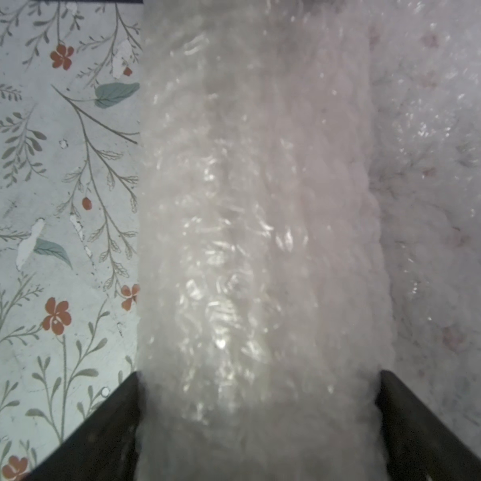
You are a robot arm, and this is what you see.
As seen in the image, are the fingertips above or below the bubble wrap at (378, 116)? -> below
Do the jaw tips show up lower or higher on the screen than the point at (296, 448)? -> higher
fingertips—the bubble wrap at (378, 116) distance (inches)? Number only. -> 6.2
